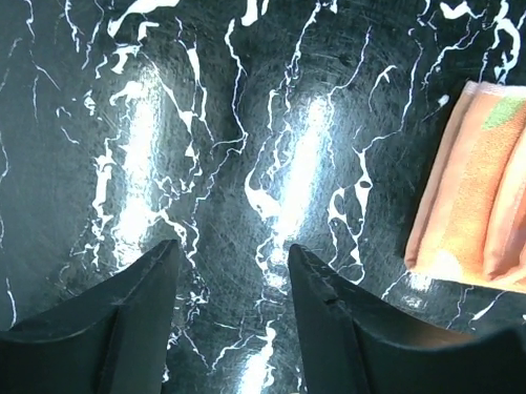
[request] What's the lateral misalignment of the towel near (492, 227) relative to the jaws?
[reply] right: 16 centimeters
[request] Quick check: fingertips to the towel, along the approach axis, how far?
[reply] about 7 centimeters
